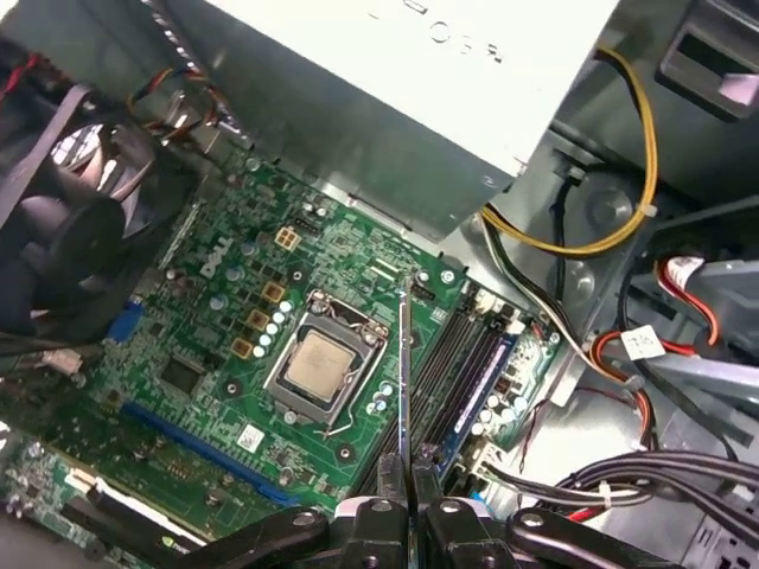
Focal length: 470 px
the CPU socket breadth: 49mm
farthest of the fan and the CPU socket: The CPU socket
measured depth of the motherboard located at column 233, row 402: 271mm
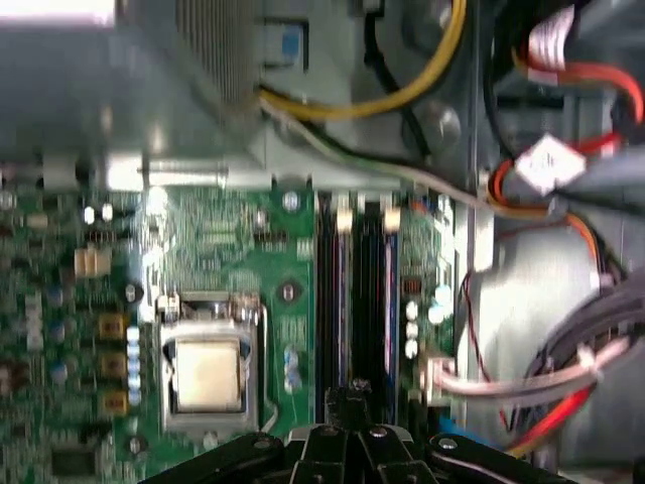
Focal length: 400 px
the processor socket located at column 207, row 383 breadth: 31mm
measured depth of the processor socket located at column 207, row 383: 188mm
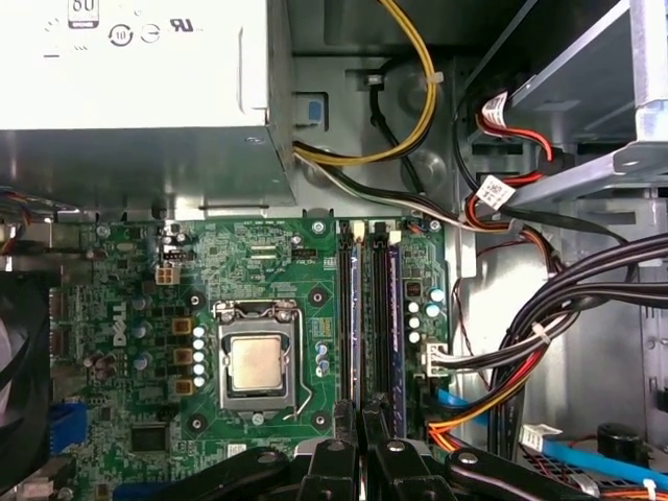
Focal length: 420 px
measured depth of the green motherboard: 244mm
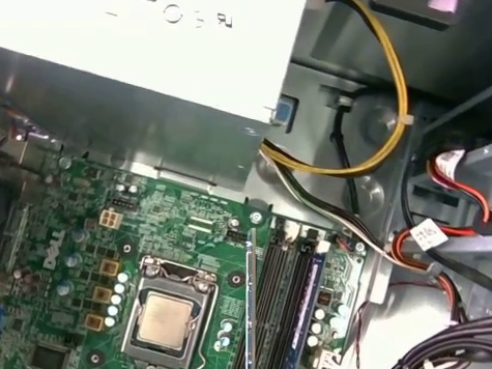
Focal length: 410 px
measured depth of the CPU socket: 267mm
